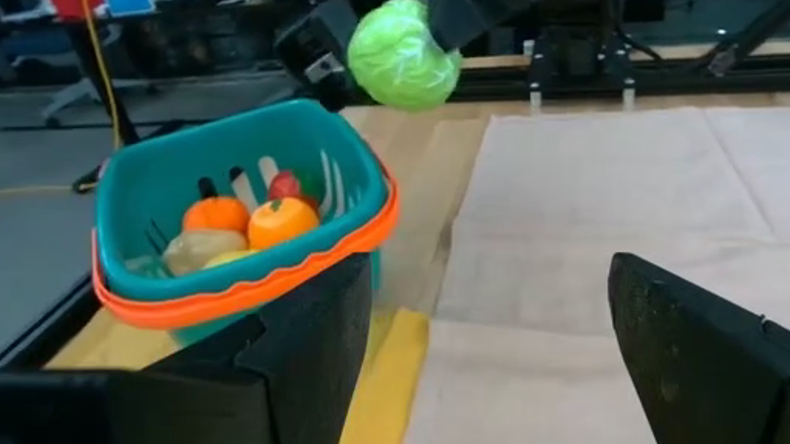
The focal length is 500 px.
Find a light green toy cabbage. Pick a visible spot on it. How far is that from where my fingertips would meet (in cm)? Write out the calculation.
Where the fingertips would meet: at (495, 277), depth ≈ 11.0 cm
Light green toy cabbage: at (401, 67), depth ≈ 20.0 cm
Forward = object depth − fingertip depth = 20.0 − 11.0 = 9.0 cm
Right of the fingertips ≈ -2.9 cm
Down from the fingertips ≈ -6.8 cm
Distance = √(forward² + right² + down²) = √(9.0² + (-2.9)² + (-6.8)²) = 11.6 cm
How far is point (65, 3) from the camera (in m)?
1.945
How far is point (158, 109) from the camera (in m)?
3.111
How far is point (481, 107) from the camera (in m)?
0.608
